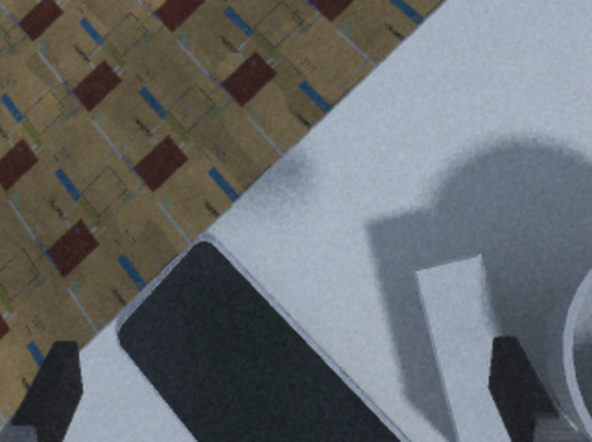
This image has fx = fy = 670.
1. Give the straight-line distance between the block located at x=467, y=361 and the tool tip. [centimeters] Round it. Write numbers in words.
Twelve centimetres.
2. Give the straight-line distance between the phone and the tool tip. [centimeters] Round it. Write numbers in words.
Fifteen centimetres.
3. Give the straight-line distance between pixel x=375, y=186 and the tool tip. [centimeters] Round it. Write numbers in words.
Seventeen centimetres.
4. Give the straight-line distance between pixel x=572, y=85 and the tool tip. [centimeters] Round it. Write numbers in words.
Twenty-two centimetres.
